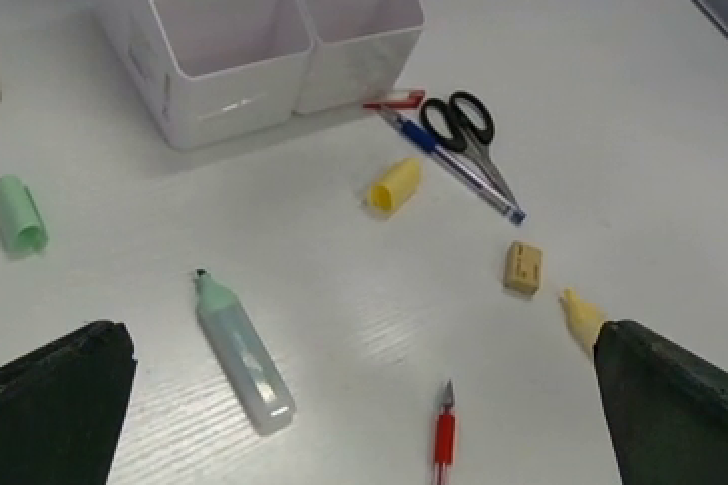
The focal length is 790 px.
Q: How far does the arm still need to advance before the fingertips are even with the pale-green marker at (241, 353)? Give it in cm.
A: Estimated 15.2 centimeters.
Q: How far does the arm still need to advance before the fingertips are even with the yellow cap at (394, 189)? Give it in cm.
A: Estimated 28.4 centimeters.
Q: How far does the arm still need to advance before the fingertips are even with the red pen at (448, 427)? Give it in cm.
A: Estimated 12.6 centimeters.
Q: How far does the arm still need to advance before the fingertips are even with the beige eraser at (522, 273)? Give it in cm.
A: Estimated 24.2 centimeters.
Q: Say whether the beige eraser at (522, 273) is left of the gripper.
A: no
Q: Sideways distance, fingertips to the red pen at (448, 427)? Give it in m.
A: Approximately 0.038 meters right.
